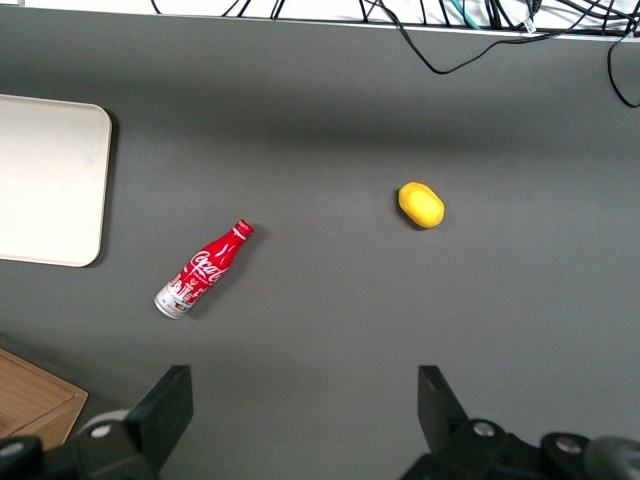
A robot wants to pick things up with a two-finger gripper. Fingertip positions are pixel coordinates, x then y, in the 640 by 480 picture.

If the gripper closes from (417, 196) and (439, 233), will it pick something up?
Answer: No

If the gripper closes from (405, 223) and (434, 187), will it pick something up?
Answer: Yes

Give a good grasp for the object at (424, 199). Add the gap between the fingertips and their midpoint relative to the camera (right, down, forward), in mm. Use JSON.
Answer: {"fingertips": [[403, 220], [434, 188]], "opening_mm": 74, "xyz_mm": [156, -59, 635]}

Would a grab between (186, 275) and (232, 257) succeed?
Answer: No

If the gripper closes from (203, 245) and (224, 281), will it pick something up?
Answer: Yes

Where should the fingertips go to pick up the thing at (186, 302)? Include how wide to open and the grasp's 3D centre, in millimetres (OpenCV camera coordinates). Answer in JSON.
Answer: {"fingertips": [[191, 254], [221, 286]], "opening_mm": 70, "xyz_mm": [-188, 48, 615]}

